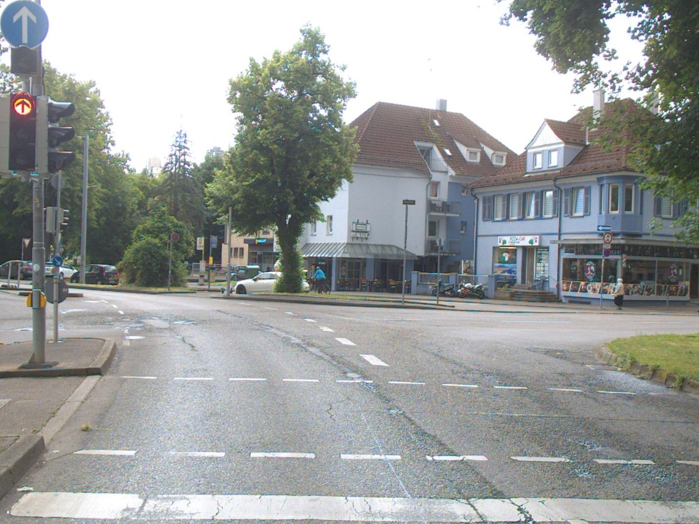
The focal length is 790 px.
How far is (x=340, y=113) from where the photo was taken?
121 feet

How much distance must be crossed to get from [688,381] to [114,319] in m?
14.2

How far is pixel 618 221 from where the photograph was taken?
43778 millimetres

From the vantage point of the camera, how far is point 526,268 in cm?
5095

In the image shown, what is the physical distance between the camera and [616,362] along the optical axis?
14068 mm

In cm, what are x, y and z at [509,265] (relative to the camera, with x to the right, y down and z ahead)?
(1059, 20, 5213)

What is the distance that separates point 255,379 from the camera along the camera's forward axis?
10217mm

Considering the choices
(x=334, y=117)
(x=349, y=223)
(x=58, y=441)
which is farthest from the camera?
(x=349, y=223)

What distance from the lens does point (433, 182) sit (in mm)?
60697

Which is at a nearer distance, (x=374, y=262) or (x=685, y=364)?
(x=685, y=364)

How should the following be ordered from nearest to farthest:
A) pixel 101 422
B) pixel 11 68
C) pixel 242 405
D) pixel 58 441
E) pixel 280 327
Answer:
pixel 58 441, pixel 101 422, pixel 242 405, pixel 11 68, pixel 280 327

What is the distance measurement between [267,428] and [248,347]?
658 centimetres

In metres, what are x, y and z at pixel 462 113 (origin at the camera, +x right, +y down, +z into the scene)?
(9.71, -12.17, 67.72)

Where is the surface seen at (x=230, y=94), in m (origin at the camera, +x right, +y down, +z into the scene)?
(-5.39, -7.19, 35.42)

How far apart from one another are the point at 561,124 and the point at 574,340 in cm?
3292

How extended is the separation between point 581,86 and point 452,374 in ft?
32.3

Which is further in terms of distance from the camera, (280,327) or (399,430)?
(280,327)

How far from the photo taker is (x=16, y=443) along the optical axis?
5.86m

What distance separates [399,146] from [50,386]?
52.5m

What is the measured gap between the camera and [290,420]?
7763 millimetres

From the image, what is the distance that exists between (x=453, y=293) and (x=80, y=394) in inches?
1674

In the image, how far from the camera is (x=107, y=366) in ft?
34.6

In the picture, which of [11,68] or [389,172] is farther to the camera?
[389,172]
